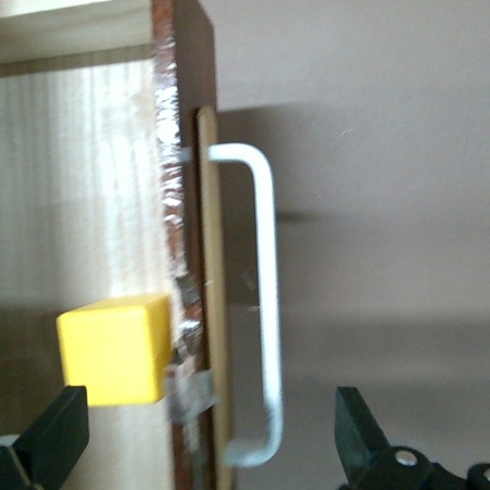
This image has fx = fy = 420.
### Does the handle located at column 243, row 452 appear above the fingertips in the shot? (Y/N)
N.

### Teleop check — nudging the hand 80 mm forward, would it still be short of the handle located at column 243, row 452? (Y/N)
N

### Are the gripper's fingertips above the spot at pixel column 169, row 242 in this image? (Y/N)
N.

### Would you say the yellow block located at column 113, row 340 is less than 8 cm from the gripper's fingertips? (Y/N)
Y

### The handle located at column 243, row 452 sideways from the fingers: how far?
Just about 1.3 cm right.

